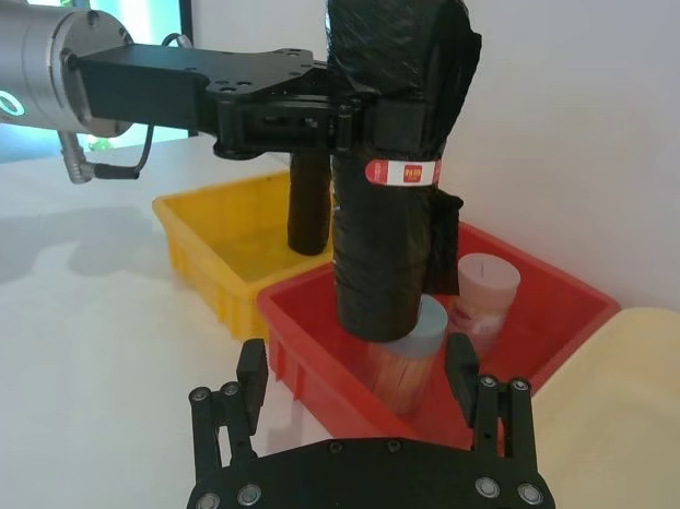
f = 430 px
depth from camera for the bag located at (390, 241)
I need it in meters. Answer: roughly 0.197 m
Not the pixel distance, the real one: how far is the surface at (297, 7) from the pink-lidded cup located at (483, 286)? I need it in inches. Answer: roughly 19.3 in
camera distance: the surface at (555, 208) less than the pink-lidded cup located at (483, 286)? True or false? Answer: false
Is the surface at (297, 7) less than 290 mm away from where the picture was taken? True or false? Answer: false
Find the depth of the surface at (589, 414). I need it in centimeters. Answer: roughly 33.9 cm
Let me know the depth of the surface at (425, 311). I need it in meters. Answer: roughly 0.295 m
